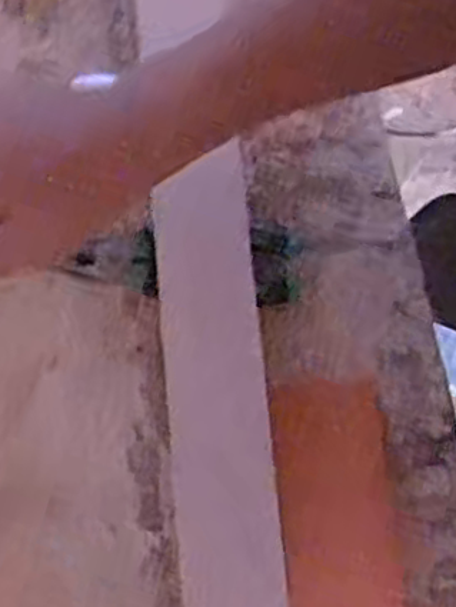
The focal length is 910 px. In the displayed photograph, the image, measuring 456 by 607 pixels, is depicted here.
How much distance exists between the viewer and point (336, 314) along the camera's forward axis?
0.641 metres

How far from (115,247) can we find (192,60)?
0.154 meters

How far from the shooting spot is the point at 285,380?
624 mm

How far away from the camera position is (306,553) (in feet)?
1.976

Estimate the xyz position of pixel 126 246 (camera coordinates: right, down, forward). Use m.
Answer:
(-0.069, -0.039, 0.616)

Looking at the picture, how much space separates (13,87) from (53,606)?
13.88 inches

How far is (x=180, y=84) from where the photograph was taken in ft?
2.153

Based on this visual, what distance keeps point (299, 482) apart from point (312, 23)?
31.7 centimetres

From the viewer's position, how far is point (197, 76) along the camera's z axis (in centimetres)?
65.8

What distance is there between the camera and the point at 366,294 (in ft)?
2.121

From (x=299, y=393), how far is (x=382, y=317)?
8.1 centimetres

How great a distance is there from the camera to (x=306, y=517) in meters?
0.609

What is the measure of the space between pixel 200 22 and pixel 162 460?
31.7 cm

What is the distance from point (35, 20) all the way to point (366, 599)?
1.518 feet

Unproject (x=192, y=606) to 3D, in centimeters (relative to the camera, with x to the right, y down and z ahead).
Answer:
(-2.3, 18.9, 60.5)

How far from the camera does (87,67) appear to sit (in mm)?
656

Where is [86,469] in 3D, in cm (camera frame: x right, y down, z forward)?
(-9.5, 11.0, 63.0)

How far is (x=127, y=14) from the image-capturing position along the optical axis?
2.183 ft
